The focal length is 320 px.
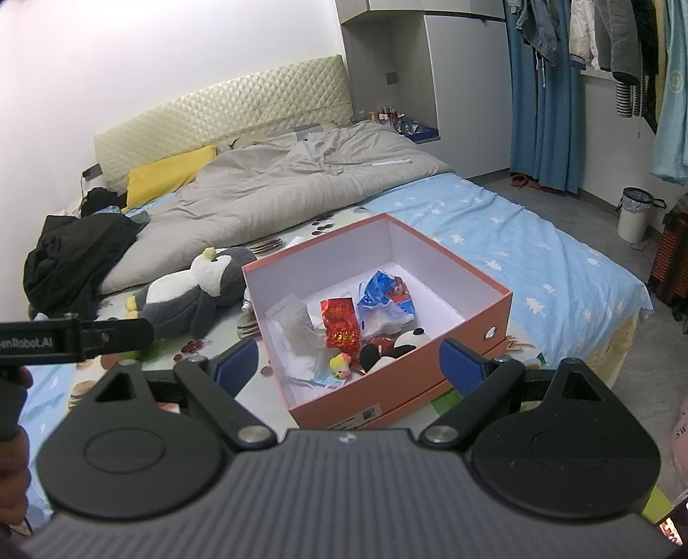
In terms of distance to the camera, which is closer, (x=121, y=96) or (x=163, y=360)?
(x=163, y=360)

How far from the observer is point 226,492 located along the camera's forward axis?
3.9cm

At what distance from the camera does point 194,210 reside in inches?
41.03

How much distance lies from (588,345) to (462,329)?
1.091ft

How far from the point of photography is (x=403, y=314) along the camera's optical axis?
19.13 inches

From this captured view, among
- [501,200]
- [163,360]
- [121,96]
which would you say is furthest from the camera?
[121,96]

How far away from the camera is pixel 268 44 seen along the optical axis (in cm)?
174.1

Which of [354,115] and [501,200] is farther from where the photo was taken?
[354,115]

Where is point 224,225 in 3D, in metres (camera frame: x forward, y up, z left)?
(0.848, 0.113, 0.353)

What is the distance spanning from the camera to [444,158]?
205.7cm

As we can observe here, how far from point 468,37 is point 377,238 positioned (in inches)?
75.26

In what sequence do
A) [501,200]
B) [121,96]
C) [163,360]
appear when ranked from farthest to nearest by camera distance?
[121,96] → [501,200] → [163,360]

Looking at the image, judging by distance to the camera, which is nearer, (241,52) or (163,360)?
(163,360)

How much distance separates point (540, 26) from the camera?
869 millimetres

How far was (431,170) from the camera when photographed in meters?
1.100

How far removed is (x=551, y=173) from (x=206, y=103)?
97.64 inches

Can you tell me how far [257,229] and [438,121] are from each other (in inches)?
62.42

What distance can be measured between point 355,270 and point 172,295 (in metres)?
0.384

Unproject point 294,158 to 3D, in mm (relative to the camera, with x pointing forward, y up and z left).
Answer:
(1224, 433, 223)

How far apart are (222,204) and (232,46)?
1.458 m

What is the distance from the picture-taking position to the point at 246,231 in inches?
33.58

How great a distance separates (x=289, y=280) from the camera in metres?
0.612

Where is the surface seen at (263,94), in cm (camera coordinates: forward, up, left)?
(183.3, 112.6, 56.9)
